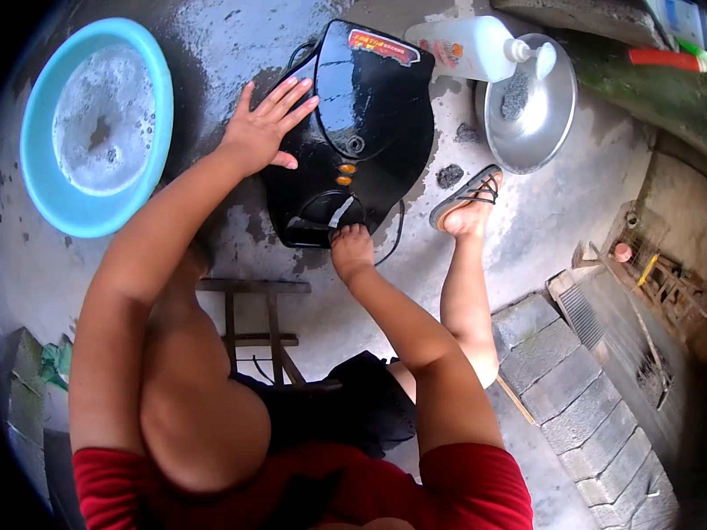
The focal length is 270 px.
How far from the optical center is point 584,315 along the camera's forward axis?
109.8 centimetres

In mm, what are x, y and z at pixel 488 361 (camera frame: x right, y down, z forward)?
(250, 184, 446)

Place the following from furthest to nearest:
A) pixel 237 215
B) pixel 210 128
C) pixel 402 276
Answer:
pixel 402 276, pixel 237 215, pixel 210 128

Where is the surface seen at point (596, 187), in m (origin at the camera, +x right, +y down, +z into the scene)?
(1.190, -0.391, 0.905)

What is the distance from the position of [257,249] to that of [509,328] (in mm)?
1104

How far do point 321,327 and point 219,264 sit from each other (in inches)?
15.57

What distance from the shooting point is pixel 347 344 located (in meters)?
0.939

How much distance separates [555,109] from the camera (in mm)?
506

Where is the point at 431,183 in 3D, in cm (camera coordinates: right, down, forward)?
(18.8, -20.1, 62.9)

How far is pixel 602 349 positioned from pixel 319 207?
1665 millimetres

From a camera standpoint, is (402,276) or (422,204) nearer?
(422,204)

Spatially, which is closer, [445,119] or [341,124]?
[341,124]

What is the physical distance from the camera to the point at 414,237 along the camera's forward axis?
724 mm

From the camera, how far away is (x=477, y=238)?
24.07 inches

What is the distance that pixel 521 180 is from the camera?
2.362ft

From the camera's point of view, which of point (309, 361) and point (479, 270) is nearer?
point (479, 270)

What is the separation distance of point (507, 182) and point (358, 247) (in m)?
0.554

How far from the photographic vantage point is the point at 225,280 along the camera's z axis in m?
0.612

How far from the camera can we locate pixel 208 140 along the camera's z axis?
41.0cm

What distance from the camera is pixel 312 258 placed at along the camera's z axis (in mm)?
662

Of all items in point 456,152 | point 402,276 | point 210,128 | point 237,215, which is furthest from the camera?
point 402,276

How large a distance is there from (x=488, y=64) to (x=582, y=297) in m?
1.516

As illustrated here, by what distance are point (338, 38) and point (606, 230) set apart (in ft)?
6.333
